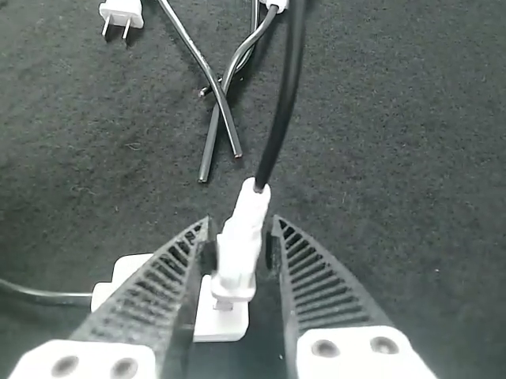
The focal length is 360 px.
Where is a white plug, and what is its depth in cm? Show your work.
Position in the image: (116, 12)
Endpoints: (104, 20), (142, 20)
Span in the image = 142 − 104 = 38 px
True span ≈ 2.2 cm
Distance from the camera = focal length × true span ÷ span in the image = 360 × 2.2 ÷ 38 = 20.8 cm
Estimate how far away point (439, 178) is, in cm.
17.5
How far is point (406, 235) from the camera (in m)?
0.161
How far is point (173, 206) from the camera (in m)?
0.166
